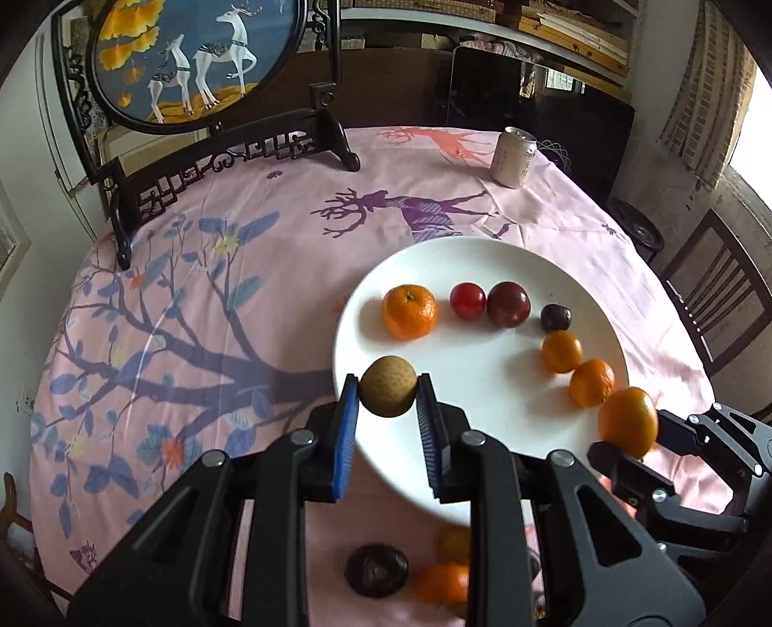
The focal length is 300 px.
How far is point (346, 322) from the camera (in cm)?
21.6
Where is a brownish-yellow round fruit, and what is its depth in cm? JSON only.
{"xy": [388, 392], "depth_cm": 11.3}
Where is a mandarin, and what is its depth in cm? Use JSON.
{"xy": [409, 311], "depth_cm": 22.0}
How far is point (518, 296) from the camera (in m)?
0.230
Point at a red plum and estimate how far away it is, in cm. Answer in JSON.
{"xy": [467, 300], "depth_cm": 24.0}
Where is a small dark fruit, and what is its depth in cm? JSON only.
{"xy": [555, 317], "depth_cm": 23.5}
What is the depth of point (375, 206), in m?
0.354
